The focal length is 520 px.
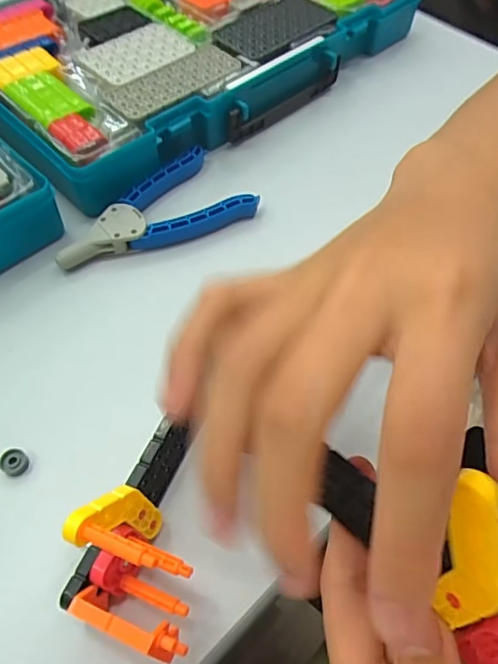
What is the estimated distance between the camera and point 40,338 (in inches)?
11.69

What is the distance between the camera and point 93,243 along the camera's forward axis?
12.54 inches

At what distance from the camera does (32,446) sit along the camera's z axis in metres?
0.265

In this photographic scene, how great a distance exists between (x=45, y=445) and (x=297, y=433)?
0.609 ft

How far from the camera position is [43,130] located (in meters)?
0.333

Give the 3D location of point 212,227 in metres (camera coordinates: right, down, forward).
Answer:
(-0.024, -0.068, 0.339)

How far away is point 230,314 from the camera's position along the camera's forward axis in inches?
6.18

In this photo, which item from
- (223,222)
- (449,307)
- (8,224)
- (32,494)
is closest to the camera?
(449,307)

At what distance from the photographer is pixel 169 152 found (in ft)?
1.157

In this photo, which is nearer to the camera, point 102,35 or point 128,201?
point 128,201

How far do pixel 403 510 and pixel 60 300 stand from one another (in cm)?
25.1

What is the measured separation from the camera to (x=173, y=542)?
23.9 cm

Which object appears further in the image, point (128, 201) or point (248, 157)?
point (248, 157)

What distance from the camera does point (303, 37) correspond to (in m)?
0.401

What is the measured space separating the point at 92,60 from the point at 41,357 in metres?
0.225

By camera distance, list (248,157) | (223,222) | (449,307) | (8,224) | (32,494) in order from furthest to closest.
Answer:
(248,157), (223,222), (8,224), (32,494), (449,307)

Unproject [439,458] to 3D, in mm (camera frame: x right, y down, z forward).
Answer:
(43, 28, 116)

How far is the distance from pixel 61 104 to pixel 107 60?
2.09 inches

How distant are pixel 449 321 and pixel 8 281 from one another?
270mm

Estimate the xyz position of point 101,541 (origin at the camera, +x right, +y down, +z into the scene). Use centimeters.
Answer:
(-5.3, 7.5, 18.8)

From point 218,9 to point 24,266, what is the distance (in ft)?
0.871

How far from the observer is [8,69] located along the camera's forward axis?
36.5 centimetres
